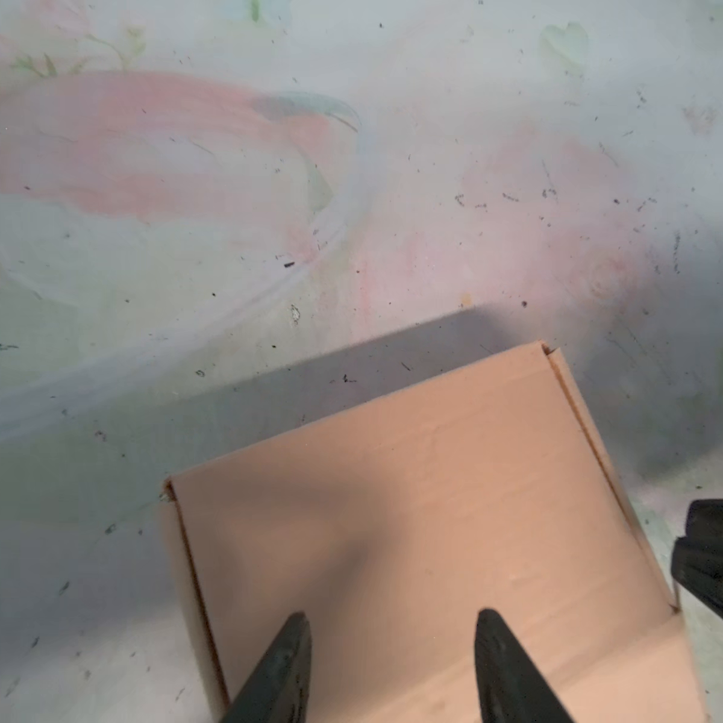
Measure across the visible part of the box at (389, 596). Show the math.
Real size ≈ 15.4 cm
Opposite edges: (196, 651), (639, 526)
Size in pixels = sqrt((639 - 196)^2 + (651 - 526)^2) = 460 px
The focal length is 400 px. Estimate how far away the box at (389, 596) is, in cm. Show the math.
Distance = focal length * real size / size in pixels = 400 * 15.4 / 460 = 13.4 cm
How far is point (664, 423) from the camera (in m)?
0.217
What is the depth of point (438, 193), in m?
0.220
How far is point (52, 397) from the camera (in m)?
0.161
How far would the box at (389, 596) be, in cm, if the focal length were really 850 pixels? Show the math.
Distance = focal length * real size / size in pixels = 850 * 15.4 / 460 = 28.5 cm
